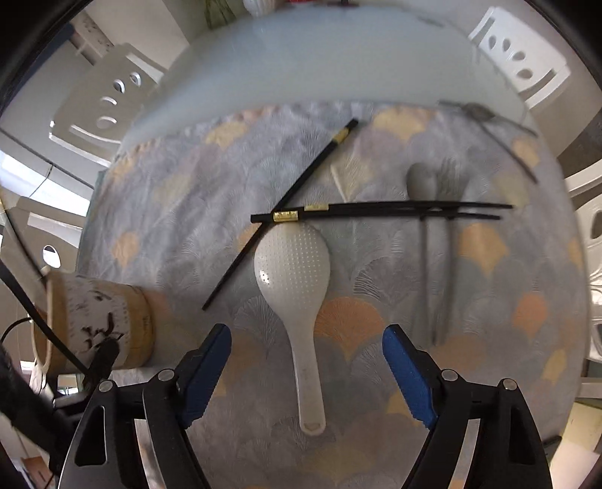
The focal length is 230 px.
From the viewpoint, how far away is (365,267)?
18.4cm

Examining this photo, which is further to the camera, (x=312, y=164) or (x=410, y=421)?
(x=312, y=164)

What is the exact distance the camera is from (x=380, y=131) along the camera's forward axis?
203 mm

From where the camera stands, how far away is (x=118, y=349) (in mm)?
152

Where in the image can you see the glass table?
[301, 56]

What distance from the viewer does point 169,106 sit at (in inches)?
11.50

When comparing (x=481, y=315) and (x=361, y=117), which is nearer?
(x=481, y=315)

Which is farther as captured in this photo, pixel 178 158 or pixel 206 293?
pixel 178 158

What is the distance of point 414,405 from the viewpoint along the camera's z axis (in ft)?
0.23

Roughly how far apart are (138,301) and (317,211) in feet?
0.66

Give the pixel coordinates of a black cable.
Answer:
(45, 320)

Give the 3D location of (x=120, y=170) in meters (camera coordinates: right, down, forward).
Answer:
(-0.291, -0.154, 0.263)

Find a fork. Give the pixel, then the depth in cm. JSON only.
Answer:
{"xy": [449, 225], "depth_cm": 17.7}

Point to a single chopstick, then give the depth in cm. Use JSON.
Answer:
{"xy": [301, 180], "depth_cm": 20.2}

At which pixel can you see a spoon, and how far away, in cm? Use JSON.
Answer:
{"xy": [421, 184], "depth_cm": 18.2}

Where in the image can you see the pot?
(98, 320)

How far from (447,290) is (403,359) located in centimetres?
11.8

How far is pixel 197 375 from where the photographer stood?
0.237 ft

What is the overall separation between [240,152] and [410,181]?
0.577ft

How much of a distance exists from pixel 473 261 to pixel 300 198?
0.557ft

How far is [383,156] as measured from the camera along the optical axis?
0.649 ft

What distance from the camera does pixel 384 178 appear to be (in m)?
0.19

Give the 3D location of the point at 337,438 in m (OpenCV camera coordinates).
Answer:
(0.031, 0.148, 0.158)
